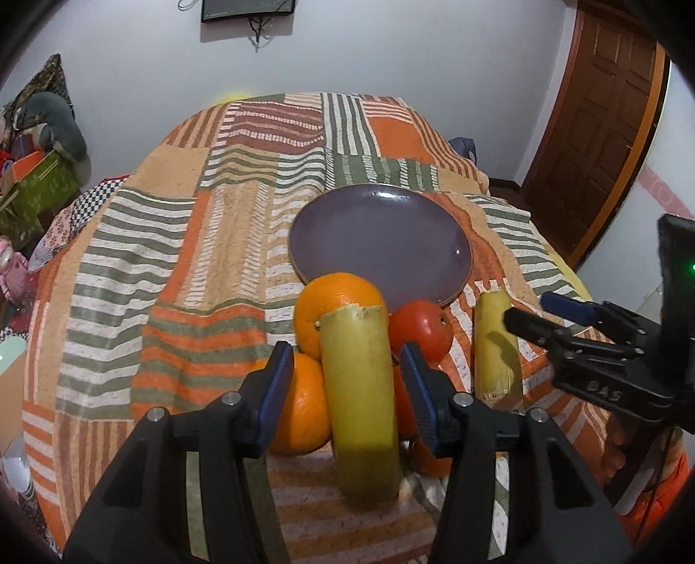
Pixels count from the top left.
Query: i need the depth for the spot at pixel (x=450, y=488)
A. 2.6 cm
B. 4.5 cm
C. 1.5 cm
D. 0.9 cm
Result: B
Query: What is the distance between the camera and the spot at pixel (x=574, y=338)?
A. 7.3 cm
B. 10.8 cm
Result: B
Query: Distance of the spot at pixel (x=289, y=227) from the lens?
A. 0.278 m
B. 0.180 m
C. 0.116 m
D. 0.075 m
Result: A
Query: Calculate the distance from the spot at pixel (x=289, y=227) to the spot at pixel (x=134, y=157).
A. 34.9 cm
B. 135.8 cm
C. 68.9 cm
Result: B
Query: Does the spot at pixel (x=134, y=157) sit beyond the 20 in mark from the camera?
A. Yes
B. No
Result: A
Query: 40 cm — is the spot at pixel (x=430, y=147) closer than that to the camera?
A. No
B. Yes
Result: A
